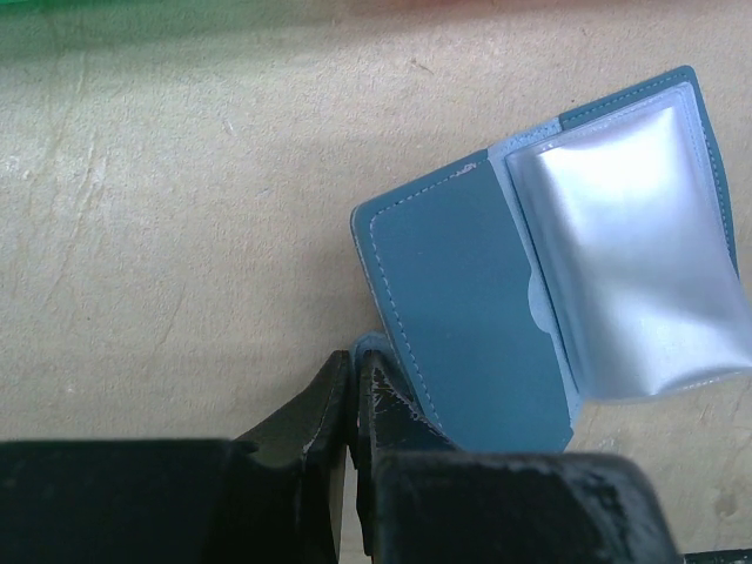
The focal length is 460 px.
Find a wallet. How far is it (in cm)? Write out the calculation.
Location: (552, 273)
Opposite edges: (510, 137), (622, 400)
Span in the image = √((622 − 510)² + (400 − 137)²) = 286 px
True span ≈ 9.8 cm
Depth = focal length × true span / span in the image = 460 × 9.8 / 286 = 15.8 cm
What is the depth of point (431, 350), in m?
0.117
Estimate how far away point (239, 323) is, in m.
0.143
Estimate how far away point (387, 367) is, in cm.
12.9
